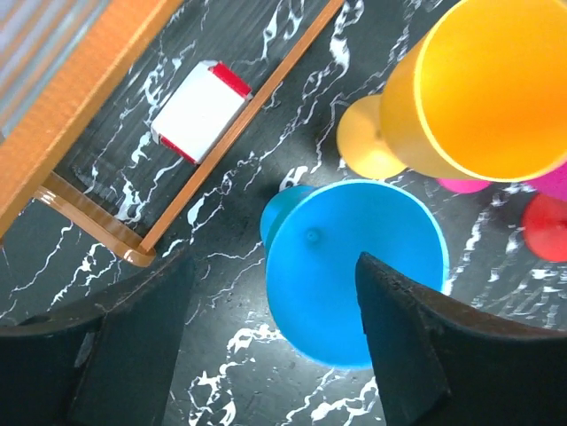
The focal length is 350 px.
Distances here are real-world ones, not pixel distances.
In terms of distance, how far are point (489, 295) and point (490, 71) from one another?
0.227m

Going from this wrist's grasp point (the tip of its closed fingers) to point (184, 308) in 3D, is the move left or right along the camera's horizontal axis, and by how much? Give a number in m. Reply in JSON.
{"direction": "left", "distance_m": 0.035}

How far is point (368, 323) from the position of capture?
0.418 ft

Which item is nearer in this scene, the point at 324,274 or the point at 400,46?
the point at 324,274

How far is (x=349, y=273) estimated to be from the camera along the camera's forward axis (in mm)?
227

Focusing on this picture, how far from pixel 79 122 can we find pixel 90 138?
0.540ft

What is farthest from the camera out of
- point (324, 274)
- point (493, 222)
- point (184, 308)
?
point (493, 222)

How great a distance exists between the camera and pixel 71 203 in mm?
263

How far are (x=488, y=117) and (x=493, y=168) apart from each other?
0.157 ft

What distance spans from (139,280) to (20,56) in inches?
10.80

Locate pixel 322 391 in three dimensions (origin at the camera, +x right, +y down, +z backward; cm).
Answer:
(4.3, 16.8, -33.1)

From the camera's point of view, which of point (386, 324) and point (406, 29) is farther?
point (406, 29)

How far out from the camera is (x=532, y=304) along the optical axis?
33.4 cm

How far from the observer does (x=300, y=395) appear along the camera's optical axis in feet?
1.082

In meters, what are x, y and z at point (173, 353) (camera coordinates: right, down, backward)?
(-0.037, 0.049, -0.123)

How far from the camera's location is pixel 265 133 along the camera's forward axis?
305 mm

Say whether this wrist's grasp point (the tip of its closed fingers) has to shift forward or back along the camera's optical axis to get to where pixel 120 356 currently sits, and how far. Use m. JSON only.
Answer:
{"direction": "back", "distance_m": 0.067}

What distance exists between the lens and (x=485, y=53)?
18.6 cm

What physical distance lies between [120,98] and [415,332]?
0.294 metres

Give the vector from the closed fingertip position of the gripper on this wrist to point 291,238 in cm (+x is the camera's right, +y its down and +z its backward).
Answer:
(1.2, -0.3, -10.0)

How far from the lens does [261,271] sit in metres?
0.317

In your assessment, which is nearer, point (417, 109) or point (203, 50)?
point (417, 109)

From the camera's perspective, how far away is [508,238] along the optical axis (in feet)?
1.072

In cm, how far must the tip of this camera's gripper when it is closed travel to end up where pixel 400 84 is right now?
10.1

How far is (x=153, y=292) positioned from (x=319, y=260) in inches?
6.32

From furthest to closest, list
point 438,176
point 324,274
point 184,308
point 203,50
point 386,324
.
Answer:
point 203,50, point 324,274, point 438,176, point 184,308, point 386,324

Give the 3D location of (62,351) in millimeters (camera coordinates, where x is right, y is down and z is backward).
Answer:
(-38, 24, -60)
